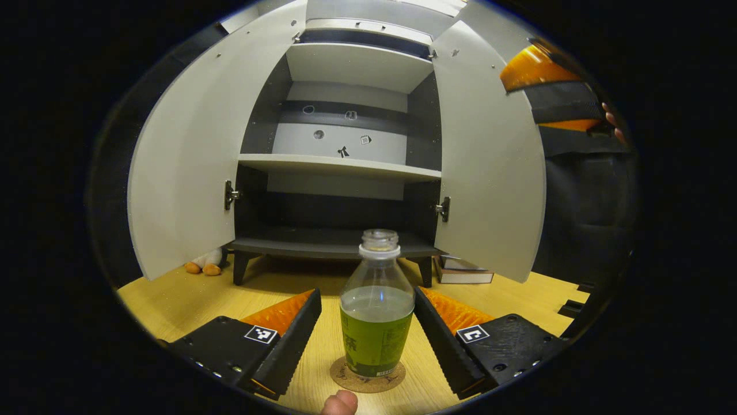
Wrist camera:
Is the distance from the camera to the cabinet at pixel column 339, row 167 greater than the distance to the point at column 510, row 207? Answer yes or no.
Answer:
yes
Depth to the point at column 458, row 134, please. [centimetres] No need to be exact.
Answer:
36 centimetres or so.
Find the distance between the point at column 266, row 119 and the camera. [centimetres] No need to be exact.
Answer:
It's about 41 centimetres away.
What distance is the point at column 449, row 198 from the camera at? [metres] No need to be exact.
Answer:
Estimated at 0.39 metres.
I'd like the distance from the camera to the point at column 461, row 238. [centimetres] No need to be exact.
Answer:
Looks like 35 centimetres.
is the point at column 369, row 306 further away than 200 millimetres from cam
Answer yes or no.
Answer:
no
